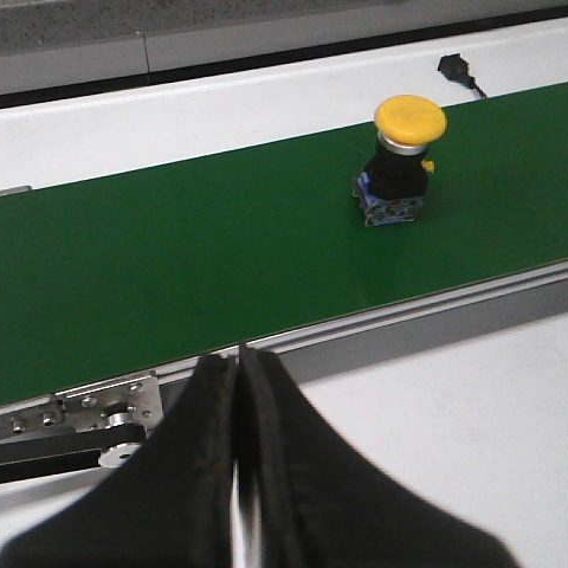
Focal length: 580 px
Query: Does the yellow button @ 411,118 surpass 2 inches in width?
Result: No.
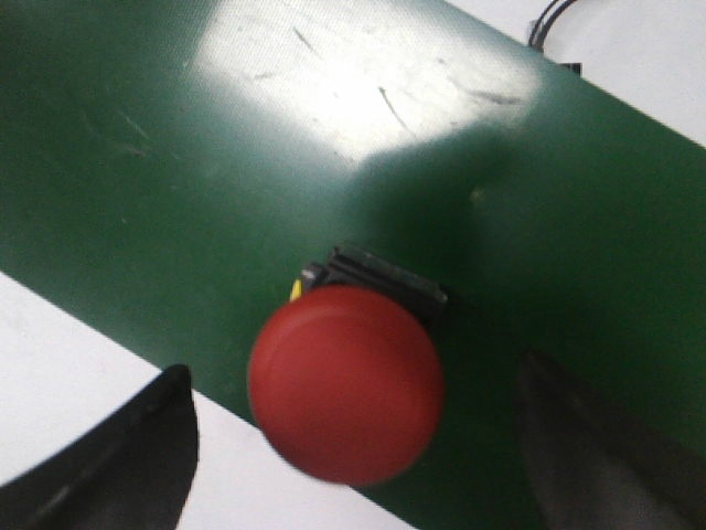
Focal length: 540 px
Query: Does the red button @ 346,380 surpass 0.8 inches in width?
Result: Yes.
